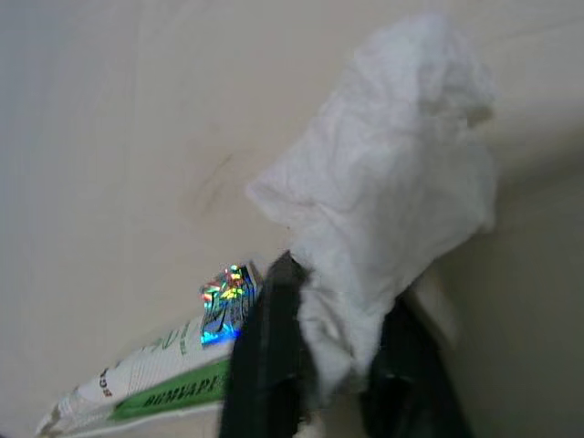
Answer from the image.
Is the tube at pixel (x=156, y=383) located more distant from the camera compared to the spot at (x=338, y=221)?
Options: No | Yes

Yes

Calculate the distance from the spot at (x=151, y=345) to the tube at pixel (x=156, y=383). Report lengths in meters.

0.014 m

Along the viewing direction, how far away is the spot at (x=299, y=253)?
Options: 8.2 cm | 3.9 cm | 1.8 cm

8.2 cm

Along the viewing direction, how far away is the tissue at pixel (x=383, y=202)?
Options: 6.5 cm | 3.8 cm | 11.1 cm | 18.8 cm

6.5 cm

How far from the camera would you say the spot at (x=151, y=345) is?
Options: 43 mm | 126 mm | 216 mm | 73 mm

126 mm

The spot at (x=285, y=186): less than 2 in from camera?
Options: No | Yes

No

